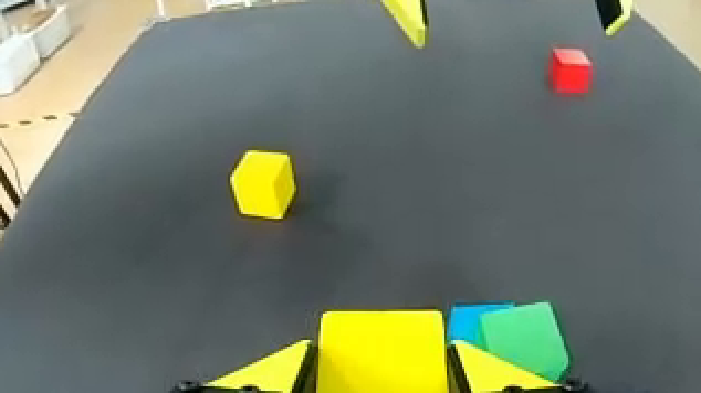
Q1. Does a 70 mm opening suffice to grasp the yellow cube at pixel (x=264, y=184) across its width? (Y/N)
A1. Y

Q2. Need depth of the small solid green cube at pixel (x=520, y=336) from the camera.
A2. approx. 165 mm

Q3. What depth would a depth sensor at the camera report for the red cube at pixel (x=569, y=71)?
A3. approx. 391 mm

